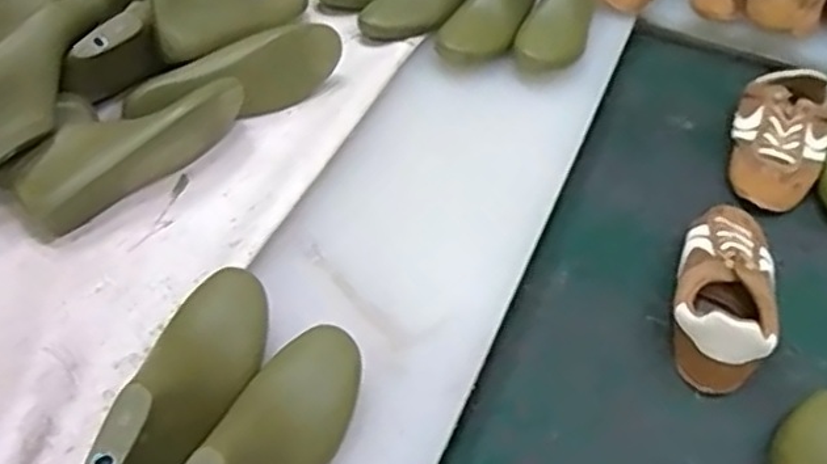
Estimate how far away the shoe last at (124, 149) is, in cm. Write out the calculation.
Edge pixels: (16, 208), (238, 82)
Real span across the view ≈ 25.6 cm
Span in pixels = √((238 - 16)² + (208 - 82)²) = 255 px
Focal length ≈ 770 px
Distance from the camera = focal length × real span / span in pixels = 770 × 25.6 / 255 = 77.3 cm
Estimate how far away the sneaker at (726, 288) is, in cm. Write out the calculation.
Edge pixels: (722, 204), (728, 394)
Real span across the view ≈ 19.0 cm
Span in pixels = √((728 - 722)² + (394 - 204)²) = 190 px
Distance from the camera = focal length × real span / span in pixels = 770 × 19.0 / 190 = 77.0 cm
